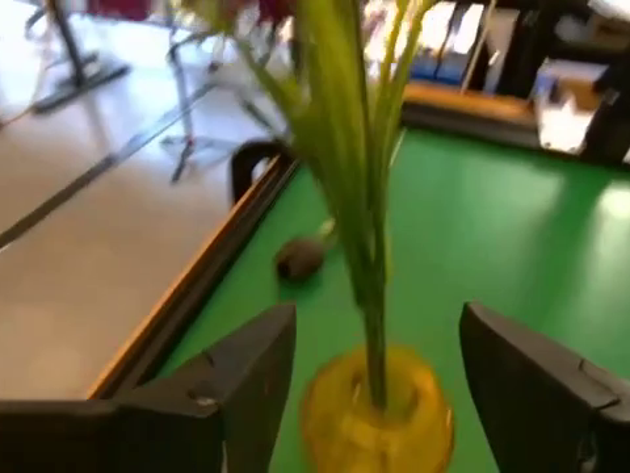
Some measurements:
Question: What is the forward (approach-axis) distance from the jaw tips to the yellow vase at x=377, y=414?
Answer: 0.053 meters.

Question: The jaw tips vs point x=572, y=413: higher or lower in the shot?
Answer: Higher.

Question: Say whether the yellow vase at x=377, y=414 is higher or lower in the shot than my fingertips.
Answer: Lower.

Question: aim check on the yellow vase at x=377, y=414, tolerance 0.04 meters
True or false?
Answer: False.

